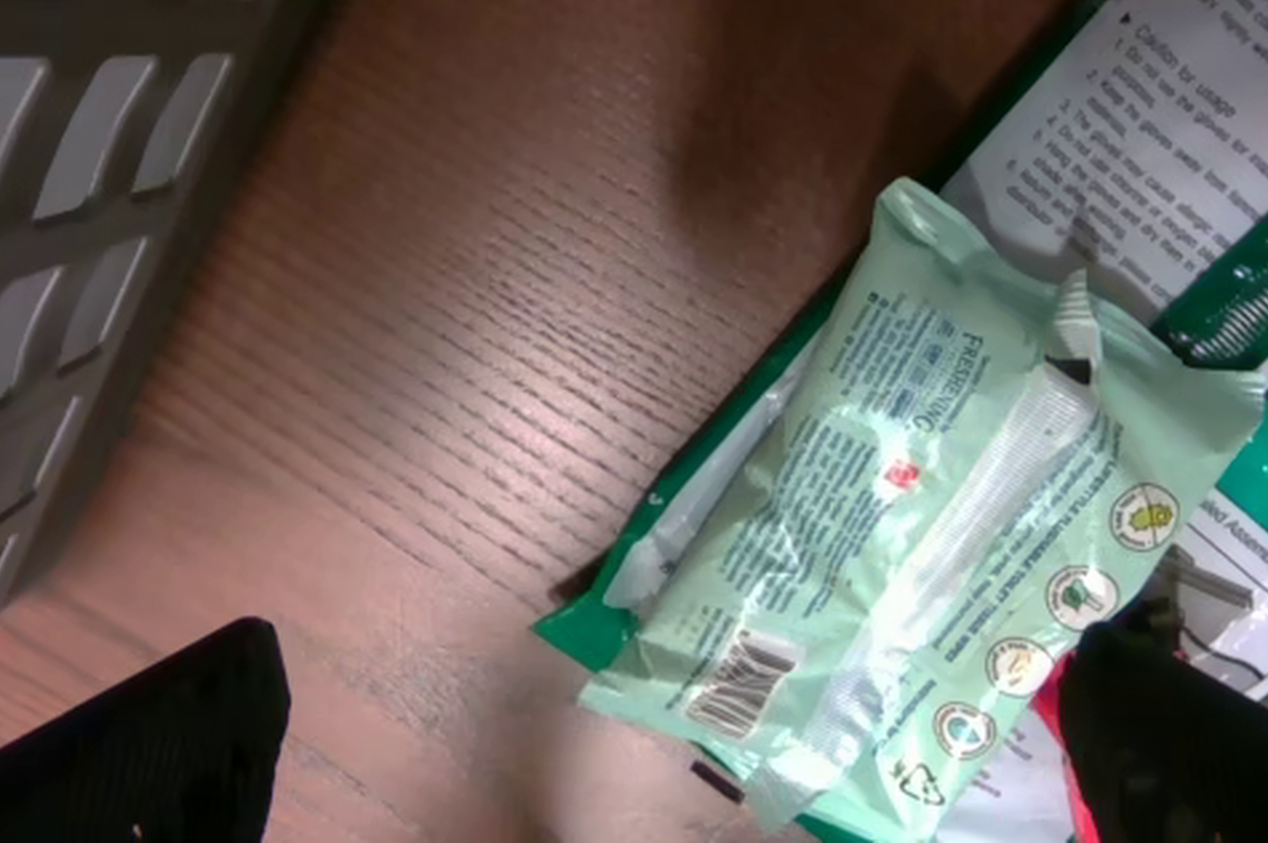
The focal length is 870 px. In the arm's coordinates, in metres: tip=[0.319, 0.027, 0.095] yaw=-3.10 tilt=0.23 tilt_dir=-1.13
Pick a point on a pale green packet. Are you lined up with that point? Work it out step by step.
Pale green packet: at (954, 524)
Going straight down, the gripper lands at: (704, 396)
Gap right in the image: about 0.049 m
Gap up in the image: about -0.013 m
Image right, in the arm's axes = (cos(yaw), sin(yaw)) = (cos(-3.10), sin(-3.10)) = (-0.999, -0.042)
Image up, in the arm's axes = (-sin(yaw), cos(yaw)) = (0.042, -0.999)
Move = gap right * image right + gap up * image up = 0.049 * (-0.999, -0.042) + (-0.013) * (0.042, -0.999) = (-0.049, 0.011) m
New position = tip + move = (0.319, 0.027) + (-0.049, 0.011) = (0.270, 0.038) m
Length of the move = sqrt((-0.049)^2 + 0.011^2) = 0.050 m
Lined up (within 0.02 m)? 0.050 >= 0.02, so no
